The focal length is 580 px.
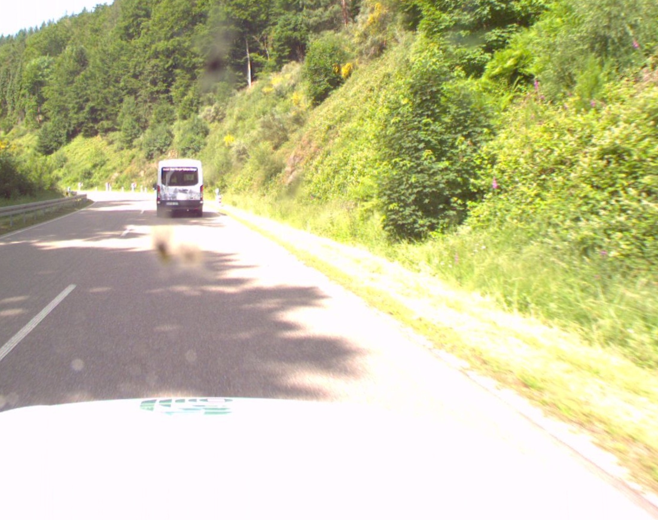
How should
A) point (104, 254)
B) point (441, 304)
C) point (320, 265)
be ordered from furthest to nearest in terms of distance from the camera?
1. point (104, 254)
2. point (320, 265)
3. point (441, 304)

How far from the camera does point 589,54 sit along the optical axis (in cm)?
1365

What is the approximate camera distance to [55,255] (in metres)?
11.4

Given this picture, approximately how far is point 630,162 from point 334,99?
28025mm

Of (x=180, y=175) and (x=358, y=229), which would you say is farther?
(x=180, y=175)

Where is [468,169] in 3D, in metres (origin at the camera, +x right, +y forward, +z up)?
(2.69, 12.82, 1.88)

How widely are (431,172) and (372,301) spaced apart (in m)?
5.08

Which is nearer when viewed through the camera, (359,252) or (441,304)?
(441,304)

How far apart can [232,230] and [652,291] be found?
12.5 m

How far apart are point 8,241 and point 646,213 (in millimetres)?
13523

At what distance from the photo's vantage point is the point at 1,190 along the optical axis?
36657 mm

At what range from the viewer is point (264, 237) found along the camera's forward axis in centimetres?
1574

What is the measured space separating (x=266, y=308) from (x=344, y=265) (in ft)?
12.1

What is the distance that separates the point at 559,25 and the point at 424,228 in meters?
6.82

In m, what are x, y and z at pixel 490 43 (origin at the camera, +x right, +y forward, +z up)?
(4.82, 19.26, 6.73)

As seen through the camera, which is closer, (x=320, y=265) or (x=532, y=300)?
(x=532, y=300)

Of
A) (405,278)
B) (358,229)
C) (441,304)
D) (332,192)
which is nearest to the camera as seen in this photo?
(441,304)

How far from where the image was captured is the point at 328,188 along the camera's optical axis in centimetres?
2343

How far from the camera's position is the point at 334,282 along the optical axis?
9.19 metres

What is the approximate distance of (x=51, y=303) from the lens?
22.5 ft

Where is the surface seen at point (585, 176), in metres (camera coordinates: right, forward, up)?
(3.88, 10.46, 1.39)

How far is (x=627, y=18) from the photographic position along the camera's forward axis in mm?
13611

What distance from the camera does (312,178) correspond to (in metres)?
27.8
